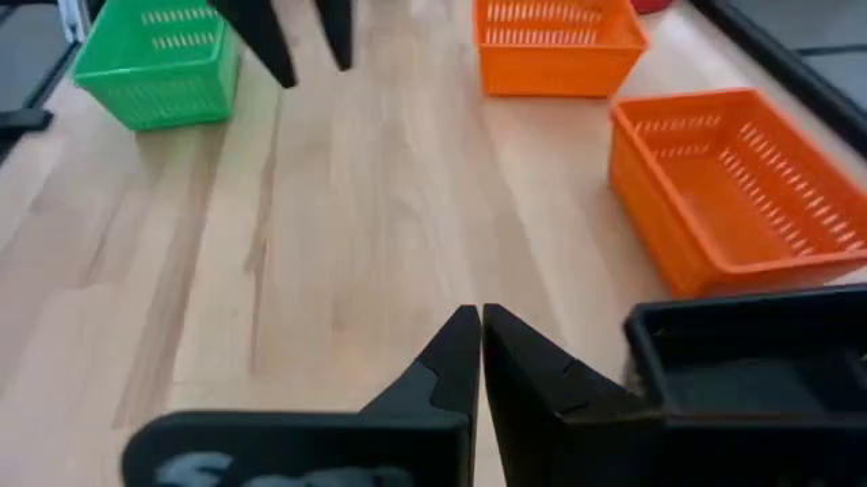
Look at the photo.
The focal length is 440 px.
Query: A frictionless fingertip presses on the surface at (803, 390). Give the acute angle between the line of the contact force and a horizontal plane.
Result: 89 deg
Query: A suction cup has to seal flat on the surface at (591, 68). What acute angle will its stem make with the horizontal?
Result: 9 deg
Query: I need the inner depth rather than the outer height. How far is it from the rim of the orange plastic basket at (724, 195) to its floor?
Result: 6 cm
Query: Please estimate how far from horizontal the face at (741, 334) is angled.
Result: 78 deg
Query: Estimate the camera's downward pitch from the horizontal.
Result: 52 deg
